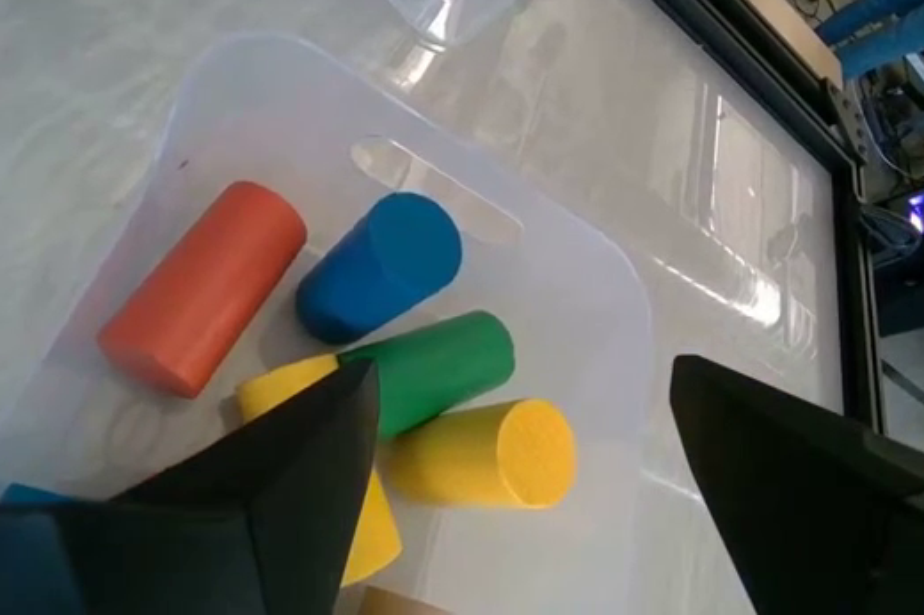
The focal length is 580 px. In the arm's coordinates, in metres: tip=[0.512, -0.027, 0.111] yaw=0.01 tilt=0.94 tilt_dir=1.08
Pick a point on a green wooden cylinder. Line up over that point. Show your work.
Green wooden cylinder: pixel (439, 370)
Going straight down, the gripper lands at: (317, 465)
Offset right in the image ≈ 0.025 m
Offset up in the image ≈ 0.028 m
Image right, in the arm's axes = (cos(yaw), sin(yaw)) = (cos(0.01), sin(0.01)) = (1.000, 0.010)
Image up, in the arm's axes = (-sin(yaw), cos(yaw)) = (-0.010, 1.000)
Move = offset right * image right + offset up * image up = 0.025 * (1.000, 0.010) + 0.028 * (-0.010, 1.000) = (0.025, 0.028) m
New position = tip + move = (0.512, -0.027) + (0.025, 0.028) = (0.537, 0.001) m
Distance to move = sqrt(0.025^2 + 0.028^2) = 0.038 m
Already lined up (within 0.02 m)? 0.038 >= 0.02, so no
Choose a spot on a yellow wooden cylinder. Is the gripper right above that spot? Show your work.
Yellow wooden cylinder: pixel (482, 455)
Going straight down, the gripper lands at: (317, 465)
Offset right in the image ≈ 0.025 m
Offset up in the image ≈ -0.003 m
Image right, in the arm's axes = (cos(yaw), sin(yaw)) = (cos(0.01), sin(0.01)) = (1.000, 0.010)
Image up, in the arm's axes = (-sin(yaw), cos(yaw)) = (-0.010, 1.000)
Move = offset right * image right + offset up * image up = 0.025 * (1.000, 0.010) + (-0.003) * (-0.010, 1.000) = (0.025, -0.003) m
New position = tip + move = (0.512, -0.027) + (0.025, -0.003) = (0.537, -0.030) m
Distance to move = sqrt(0.025^2 + (-0.003)^2) = 0.025 m
Lined up (within 0.02 m)? 0.025 >= 0.02, so no
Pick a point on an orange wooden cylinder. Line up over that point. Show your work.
Orange wooden cylinder: pixel (203, 287)
Going straight down, the gripper lands at: (317, 465)
Offset right in the image ≈ -0.050 m
Offset up in the image ≈ 0.037 m
Image right, in the arm's axes = (cos(yaw), sin(yaw)) = (cos(0.01), sin(0.01)) = (1.000, 0.010)
Image up, in the arm's axes = (-sin(yaw), cos(yaw)) = (-0.010, 1.000)
Move = offset right * image right + offset up * image up = -0.050 * (1.000, 0.010) + 0.037 * (-0.010, 1.000) = (-0.050, 0.036) m
New position = tip + move = (0.512, -0.027) + (-0.050, 0.036) = (0.462, 0.009) m
Distance to move = sqrt((-0.050)^2 + 0.036^2) = 0.062 m
Already lined up (within 0.02 m)? 0.062 >= 0.02, so no
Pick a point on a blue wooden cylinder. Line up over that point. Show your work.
Blue wooden cylinder: pixel (379, 267)
Going straight down, the gripper lands at: (317, 465)
Offset right in the image ≈ -0.012 m (measured parallel to the ground, though from here the point appears right of the landing spot)
Offset up in the image ≈ 0.041 m
Image right, in the arm's axes = (cos(yaw), sin(yaw)) = (cos(0.01), sin(0.01)) = (1.000, 0.010)
Image up, in the arm's axes = (-sin(yaw), cos(yaw)) = (-0.010, 1.000)
Move = offset right * image right + offset up * image up = -0.012 * (1.000, 0.010) + 0.041 * (-0.010, 1.000) = (-0.012, 0.041) m
New position = tip + move = (0.512, -0.027) + (-0.012, 0.041) = (0.500, 0.014) m
Distance to move = sqrt((-0.012)^2 + 0.041^2) = 0.043 m
Already lined up (within 0.02 m)? 0.043 >= 0.02, so no
